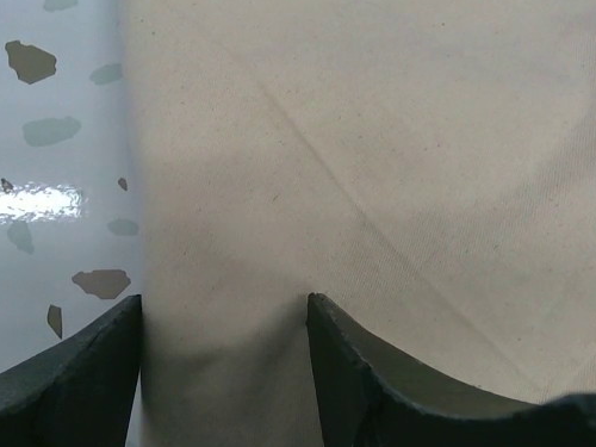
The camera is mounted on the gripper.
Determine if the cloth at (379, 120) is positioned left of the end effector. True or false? false
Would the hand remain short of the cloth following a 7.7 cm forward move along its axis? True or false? false
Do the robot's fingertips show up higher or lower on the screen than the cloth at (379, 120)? lower
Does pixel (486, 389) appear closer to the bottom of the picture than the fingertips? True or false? true
